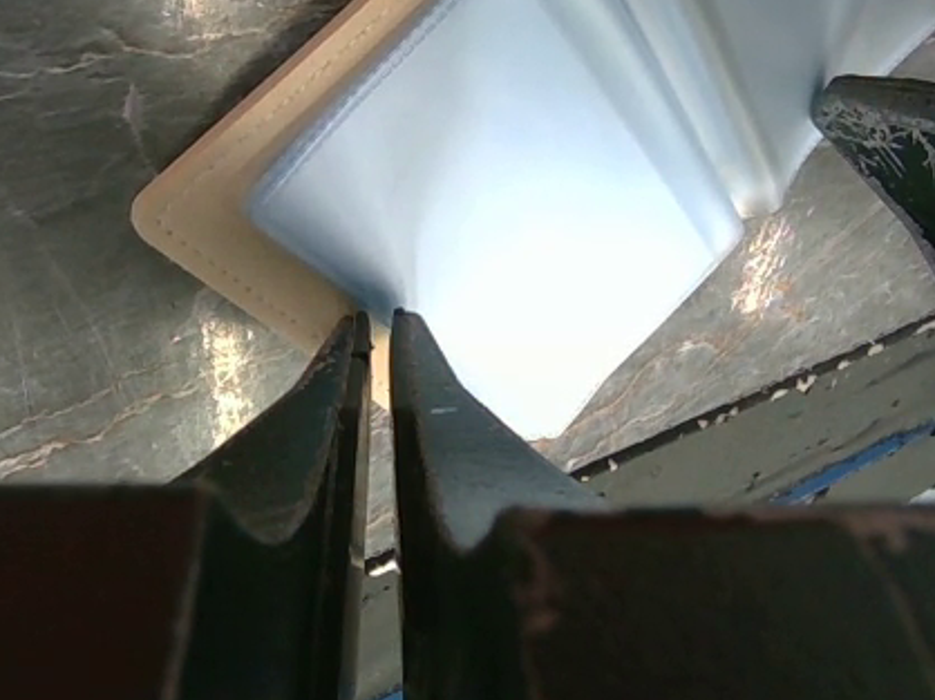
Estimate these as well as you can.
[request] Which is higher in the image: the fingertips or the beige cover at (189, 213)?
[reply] the beige cover at (189, 213)
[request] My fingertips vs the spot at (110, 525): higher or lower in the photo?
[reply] higher
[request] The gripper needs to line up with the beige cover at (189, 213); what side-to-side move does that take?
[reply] 2.6 cm left
